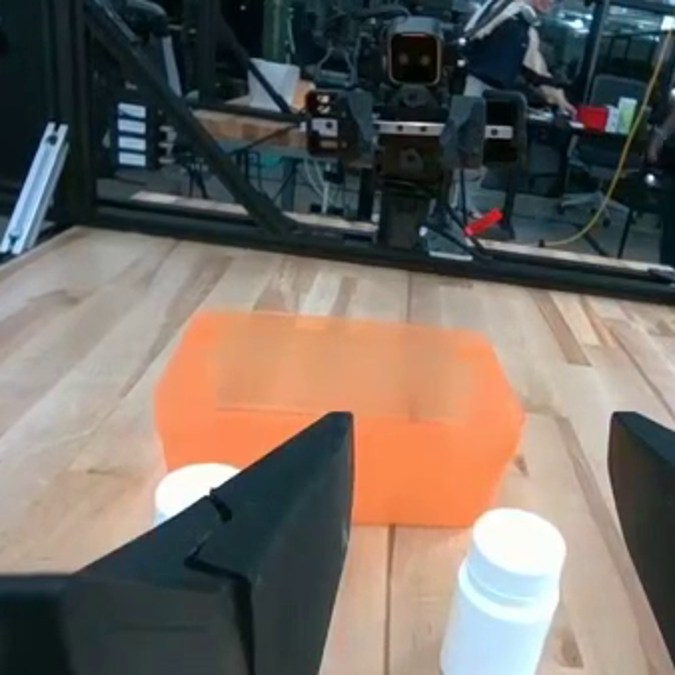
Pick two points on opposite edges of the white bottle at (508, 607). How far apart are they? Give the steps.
Real size ≈ 3.6 cm
Edges: (456, 596), (551, 617)
Apparent size = sqrt((551 - 456)^2 + (617 - 596)^2) = 97 px
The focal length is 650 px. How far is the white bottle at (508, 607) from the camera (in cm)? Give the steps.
Distance from the camera = focal length * real size / apparent size = 650 * 3.6 / 97 = 24.1 cm
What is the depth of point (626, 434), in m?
0.10
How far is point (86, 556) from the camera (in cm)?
29.4
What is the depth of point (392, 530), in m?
0.34
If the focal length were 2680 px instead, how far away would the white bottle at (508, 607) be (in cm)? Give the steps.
Distance from the camera = focal length * real size / apparent size = 2680 * 3.6 / 97 = 99.5 cm
